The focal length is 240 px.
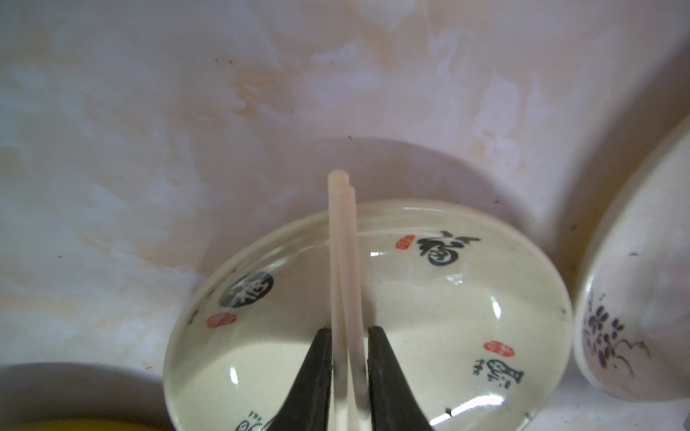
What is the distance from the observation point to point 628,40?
7.2 cm

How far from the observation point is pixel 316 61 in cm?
6.6

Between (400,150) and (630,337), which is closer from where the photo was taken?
(400,150)

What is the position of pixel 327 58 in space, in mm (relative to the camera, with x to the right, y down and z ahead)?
(-5, -38, 66)

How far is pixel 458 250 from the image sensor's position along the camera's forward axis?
8.4 cm

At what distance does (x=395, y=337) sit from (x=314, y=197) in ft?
0.223

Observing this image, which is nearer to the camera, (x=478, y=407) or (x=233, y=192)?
(x=233, y=192)

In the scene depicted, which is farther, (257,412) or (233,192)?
(257,412)

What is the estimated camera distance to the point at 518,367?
109 mm

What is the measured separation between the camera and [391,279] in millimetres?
92

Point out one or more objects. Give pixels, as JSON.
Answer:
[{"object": "plate", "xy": [410, 207]}]

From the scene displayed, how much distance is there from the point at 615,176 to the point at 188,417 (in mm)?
176

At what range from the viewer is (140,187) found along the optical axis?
0.074 metres

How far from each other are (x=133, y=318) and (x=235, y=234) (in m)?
0.054

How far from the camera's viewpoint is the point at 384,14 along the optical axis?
0.209ft

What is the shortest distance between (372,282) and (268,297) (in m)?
0.038

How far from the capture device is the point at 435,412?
0.124 metres

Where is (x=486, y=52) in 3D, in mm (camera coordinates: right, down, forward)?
(40, -41, 69)
